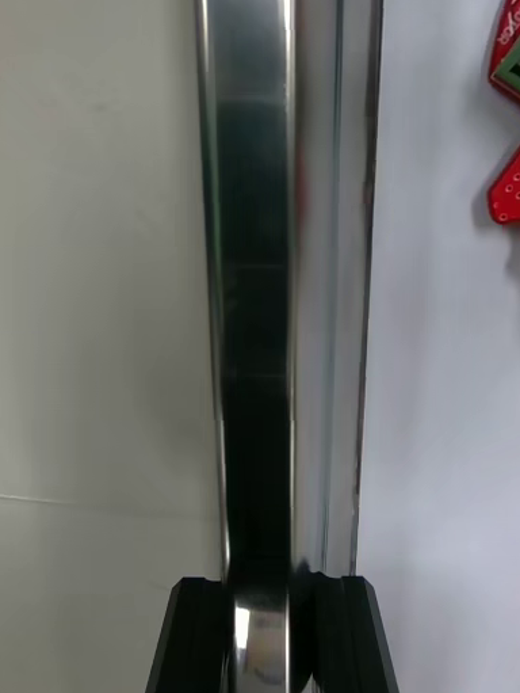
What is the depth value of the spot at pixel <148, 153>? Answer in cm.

9.8cm.

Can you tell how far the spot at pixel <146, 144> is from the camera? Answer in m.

0.097m.

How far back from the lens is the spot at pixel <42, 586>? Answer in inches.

5.6in.

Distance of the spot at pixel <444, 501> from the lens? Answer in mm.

117mm.

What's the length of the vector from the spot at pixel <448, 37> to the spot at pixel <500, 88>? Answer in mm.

12mm.

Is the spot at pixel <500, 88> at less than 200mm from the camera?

Yes.

